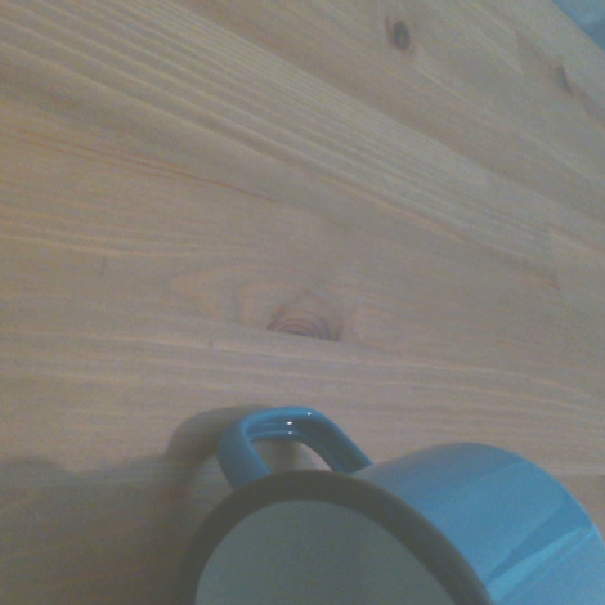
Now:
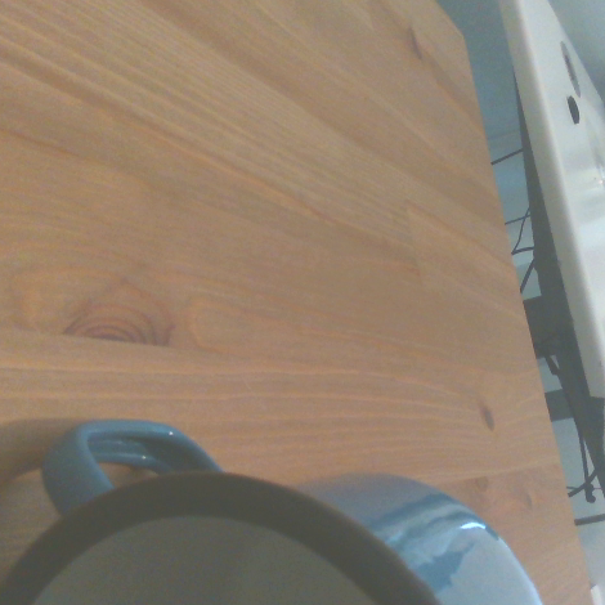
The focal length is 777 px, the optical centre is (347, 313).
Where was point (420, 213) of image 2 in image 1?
[562, 234]
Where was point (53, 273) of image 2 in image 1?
[261, 286]
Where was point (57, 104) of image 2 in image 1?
[264, 166]
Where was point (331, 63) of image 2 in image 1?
[479, 108]
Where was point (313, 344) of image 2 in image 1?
[455, 346]
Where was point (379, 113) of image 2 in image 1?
[524, 147]
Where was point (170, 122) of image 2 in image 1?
[343, 171]
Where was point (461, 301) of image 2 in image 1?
[603, 314]
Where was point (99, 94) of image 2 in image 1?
[293, 155]
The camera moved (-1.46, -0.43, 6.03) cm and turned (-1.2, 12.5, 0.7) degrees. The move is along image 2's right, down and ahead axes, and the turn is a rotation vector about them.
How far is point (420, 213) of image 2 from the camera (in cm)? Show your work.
Same point in image 1: (562, 234)
Lens distortion: small
Corrected for the turn = (562, 234) rotated by (1.2, -12.5, -0.7) degrees = (387, 219)
Parallax in x = 387 − 420 = -33 px
Pixels from centre = 387 − 347 = 40 px
Depth = (focal length × move right − pixels from centre × move ahead) / parallax = (777 × (-1.46) − 40 × 6.03) / (-33) = (-1134.42 − 241.2) / (-33) = -1375.62 / (-33) = 41.7 cm
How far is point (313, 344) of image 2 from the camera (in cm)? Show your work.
Same point in image 1: (455, 346)
Lens distortion: small
Corrected for the turn = (455, 346) rotated by (1.2, -12.5, -0.7) degrees = (285, 329)
Parallax in x = 285 − 313 = -28 px
Pixels from centre = 285 − 347 = -62 px
Depth = (focal length × move right − pixels from centre × move ahead) / parallax = (777 × (-1.46) − (-62) × 6.03) / (-28) = (-1134.42 − (-373.86)) / (-28) = -760.56 / (-28) = 27.2 cm
